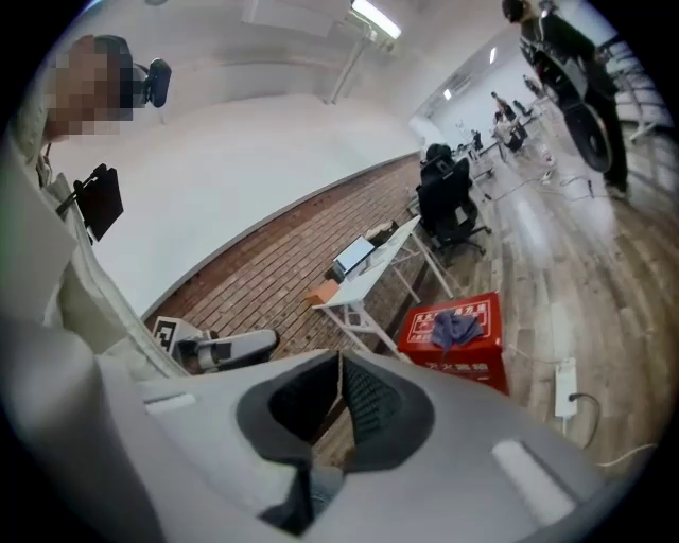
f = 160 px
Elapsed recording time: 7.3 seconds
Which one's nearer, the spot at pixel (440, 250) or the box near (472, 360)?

The box near (472, 360) is closer to the camera.

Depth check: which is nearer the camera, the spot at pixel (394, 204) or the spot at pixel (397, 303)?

I'd say the spot at pixel (397, 303).

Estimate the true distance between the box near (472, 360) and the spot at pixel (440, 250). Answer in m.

roughly 1.94 m

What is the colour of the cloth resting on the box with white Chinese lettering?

Bluish grey

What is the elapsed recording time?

The elapsed recording time is 7.3 seconds.

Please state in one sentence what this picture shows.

The picture is a fisheye view from a gripper in an indoor workspace, with furniture along a wall and several people present.

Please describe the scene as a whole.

The scene is a bright indoor room with a wood-look floor, a wall that is white above and brick-patterned below, and fluorescent ceiling lights. A white table holding several items stands near a black office chair, and a box with a cloth on it rests on the floor nearby. People are visible at the left edge, at the upper right and in the background, while a gripper fills the foreground.

